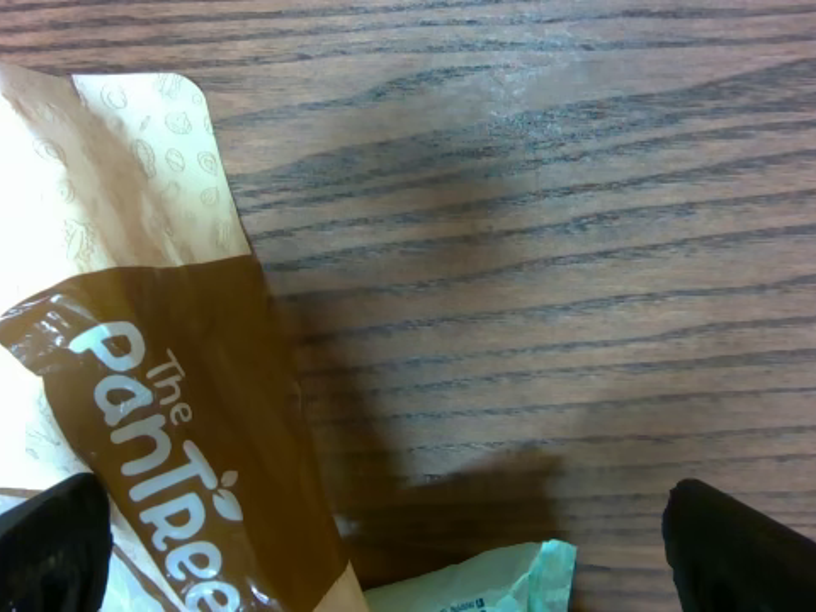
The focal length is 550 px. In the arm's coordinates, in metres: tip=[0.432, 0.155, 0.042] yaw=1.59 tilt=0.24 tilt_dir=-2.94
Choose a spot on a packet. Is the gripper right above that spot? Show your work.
Packet: at (75, 354)
Spot straight below the gripper: (410, 403)
Offset right in the image ~ -0.052 m
Offset up in the image ~ 0.027 m
Image right, in the arm's axes = (cos(yaw), sin(yaw)) = (cos(1.59), sin(1.59)) = (-0.019, 1.000)
Image up, in the arm's axes = (-sin(yaw), cos(yaw)) = (-1.000, -0.019)
Move = offset right * image right + offset up * image up = -0.052 * (-0.019, 1.000) + 0.027 * (-1.000, -0.019) = (-0.026, -0.053) m
Target = tip + move = (0.432, 0.155) + (-0.026, -0.053) = (0.406, 0.102) m
Distance to move = sqrt((-0.026)**2 + (-0.053)**2) = 0.059 m
Lined up (within 0.02 m)? 0.059 >= 0.02, so no
